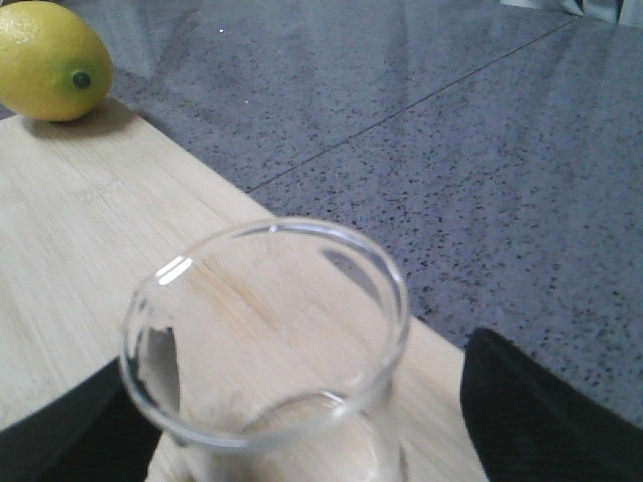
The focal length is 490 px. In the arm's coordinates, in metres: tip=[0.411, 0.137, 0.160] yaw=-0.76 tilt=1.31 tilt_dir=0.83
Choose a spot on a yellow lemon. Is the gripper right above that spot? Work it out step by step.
Yellow lemon: pixel (54, 59)
Going straight down, the gripper lands at: (335, 411)
Offset right in the image ≈ -0.132 m
Offset up in the image ≈ 0.184 m
Image right, in the arm's axes = (cos(yaw), sin(yaw)) = (cos(-0.76), sin(-0.76)) = (0.725, -0.689)
Image up, in the arm's axes = (-sin(yaw), cos(yaw)) = (0.689, 0.725)
Move = offset right × image right + offset up × image up = -0.132 × (0.725, -0.689) + 0.184 × (0.689, 0.725) = (0.031, 0.224) m
Target = tip + move = (0.411, 0.137) + (0.031, 0.224) = (0.442, 0.361) m
Length of the move = √(0.031² + 0.224²) = 0.226 m
Lined up (within 0.02 m)? 0.226 ≥ 0.02, so no
